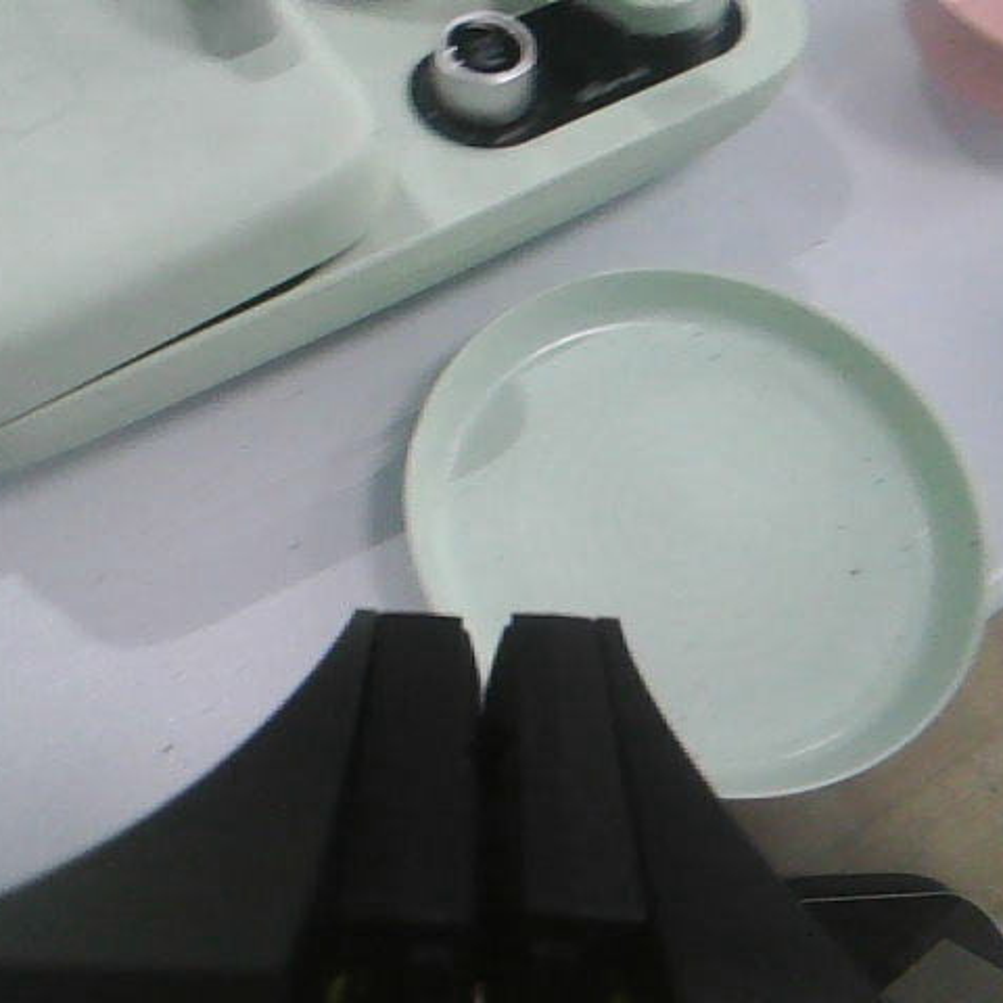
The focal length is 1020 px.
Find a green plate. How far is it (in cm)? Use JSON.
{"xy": [675, 454], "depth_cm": 35.8}
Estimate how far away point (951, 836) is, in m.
1.106
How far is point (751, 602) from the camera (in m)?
0.334
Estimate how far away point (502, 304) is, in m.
0.386
